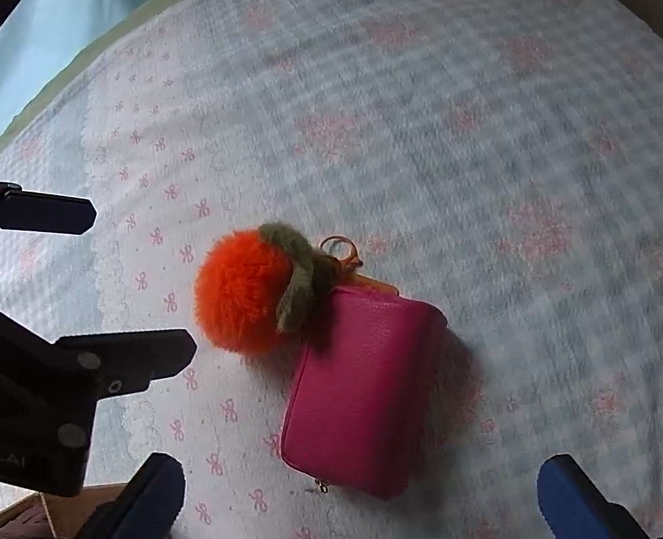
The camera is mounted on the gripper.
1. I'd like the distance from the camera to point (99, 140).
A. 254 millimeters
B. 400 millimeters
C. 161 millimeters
B.
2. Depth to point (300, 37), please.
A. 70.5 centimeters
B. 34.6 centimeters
B.
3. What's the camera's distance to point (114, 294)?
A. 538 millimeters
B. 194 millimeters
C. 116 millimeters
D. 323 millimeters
D.
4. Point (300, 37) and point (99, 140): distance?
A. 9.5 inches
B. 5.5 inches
A.
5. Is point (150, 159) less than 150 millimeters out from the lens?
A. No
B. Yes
A.
